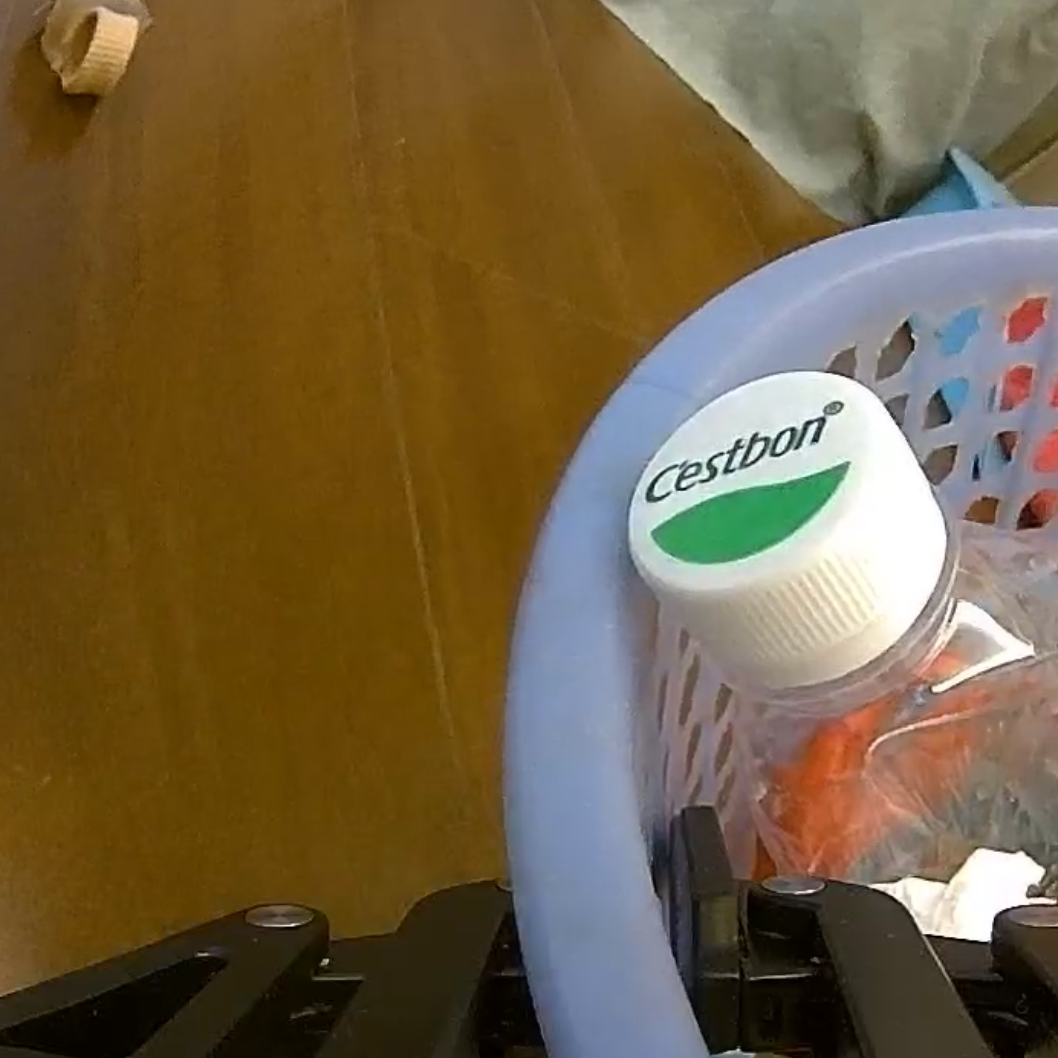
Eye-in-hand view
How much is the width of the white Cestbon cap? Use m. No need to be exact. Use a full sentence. The real width of the white Cestbon cap is roughly 0.03m.
